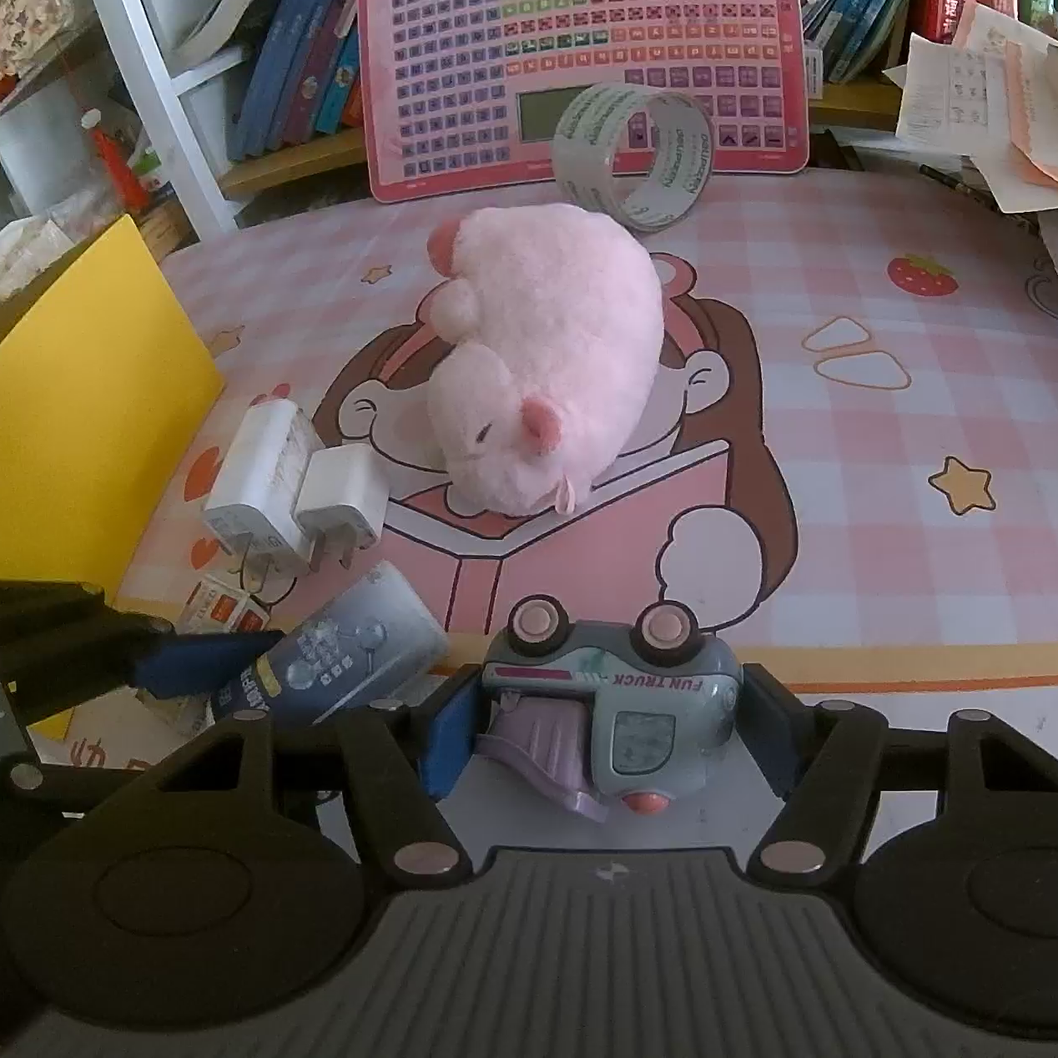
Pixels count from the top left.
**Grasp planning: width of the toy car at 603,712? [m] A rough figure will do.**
0.05

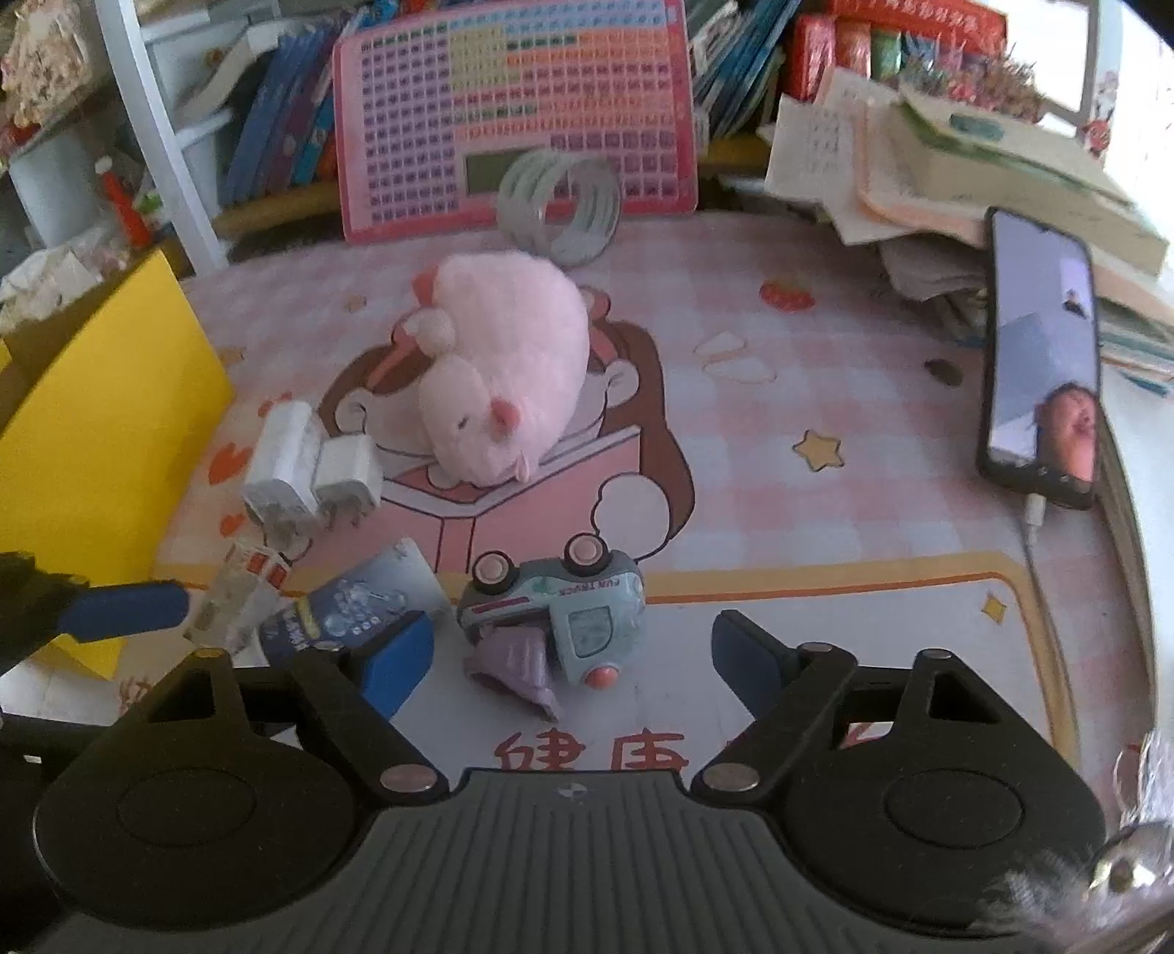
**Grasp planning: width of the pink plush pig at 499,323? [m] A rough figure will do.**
0.07

